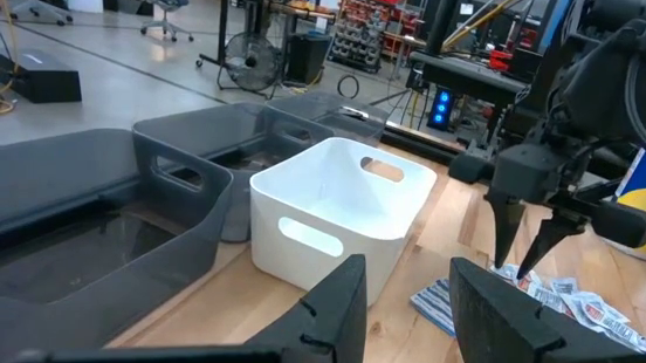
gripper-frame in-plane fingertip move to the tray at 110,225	left: 27.5 centimeters / down: 8.8 centimeters
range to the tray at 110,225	37.1 centimeters
